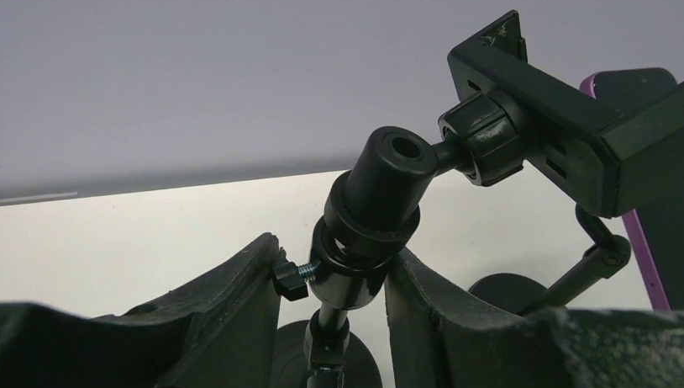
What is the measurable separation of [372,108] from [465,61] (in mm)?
320

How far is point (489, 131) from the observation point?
0.10 metres

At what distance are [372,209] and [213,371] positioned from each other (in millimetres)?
51

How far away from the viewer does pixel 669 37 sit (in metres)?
0.45

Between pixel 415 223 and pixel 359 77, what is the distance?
32.0cm

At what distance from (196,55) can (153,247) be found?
19.5 centimetres

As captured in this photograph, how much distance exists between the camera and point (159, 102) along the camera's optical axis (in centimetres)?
36.3

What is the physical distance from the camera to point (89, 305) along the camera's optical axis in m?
0.33

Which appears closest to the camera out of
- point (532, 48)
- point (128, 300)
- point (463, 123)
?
point (463, 123)

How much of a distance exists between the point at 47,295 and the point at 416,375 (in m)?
0.39

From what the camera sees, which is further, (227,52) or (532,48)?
(532,48)

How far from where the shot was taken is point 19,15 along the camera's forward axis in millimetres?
284

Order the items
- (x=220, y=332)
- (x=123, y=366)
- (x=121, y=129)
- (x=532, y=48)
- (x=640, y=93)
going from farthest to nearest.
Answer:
1. (x=532, y=48)
2. (x=121, y=129)
3. (x=640, y=93)
4. (x=220, y=332)
5. (x=123, y=366)

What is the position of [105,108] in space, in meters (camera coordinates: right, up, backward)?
(-0.230, 0.083, -0.354)

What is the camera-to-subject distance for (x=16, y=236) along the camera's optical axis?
0.37m

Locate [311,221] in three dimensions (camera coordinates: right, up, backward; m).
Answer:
(-0.035, -0.032, -0.414)

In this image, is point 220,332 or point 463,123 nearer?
point 220,332

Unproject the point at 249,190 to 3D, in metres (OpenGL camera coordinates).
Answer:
(-0.111, 0.004, -0.436)

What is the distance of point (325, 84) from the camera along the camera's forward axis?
0.39 m

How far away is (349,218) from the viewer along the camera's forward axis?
0.10 metres

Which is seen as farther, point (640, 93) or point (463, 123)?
point (640, 93)

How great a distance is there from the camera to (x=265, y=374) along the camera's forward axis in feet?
0.38

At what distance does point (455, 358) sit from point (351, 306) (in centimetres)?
7.4
